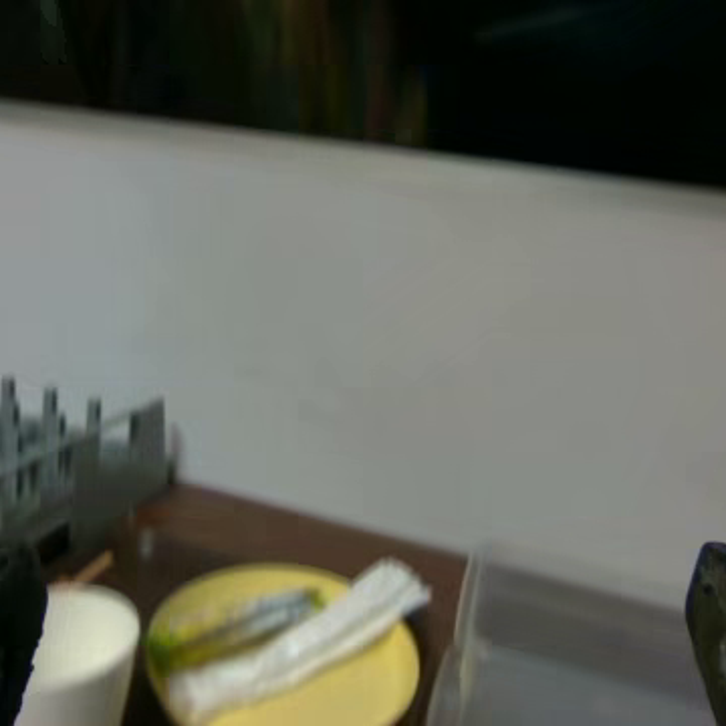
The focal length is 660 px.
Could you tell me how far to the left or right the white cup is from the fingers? 15.2 cm to the left
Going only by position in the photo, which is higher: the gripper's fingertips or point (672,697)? the gripper's fingertips
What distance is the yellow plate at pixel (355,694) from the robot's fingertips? 38.7 cm
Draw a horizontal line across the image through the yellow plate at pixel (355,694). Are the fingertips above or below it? above
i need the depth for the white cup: 35.9 cm
